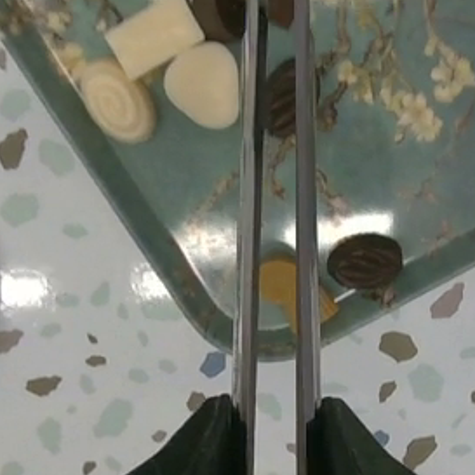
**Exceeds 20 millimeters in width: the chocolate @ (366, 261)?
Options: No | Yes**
Yes

